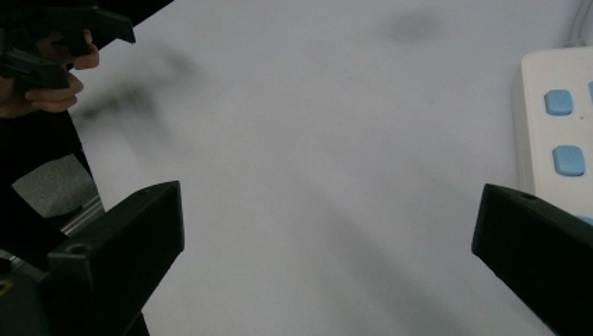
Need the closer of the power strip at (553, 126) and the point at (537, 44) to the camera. power strip at (553, 126)
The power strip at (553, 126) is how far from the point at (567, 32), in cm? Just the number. 12.4
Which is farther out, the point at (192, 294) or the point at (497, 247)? point at (192, 294)
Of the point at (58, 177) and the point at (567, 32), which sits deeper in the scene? point at (58, 177)
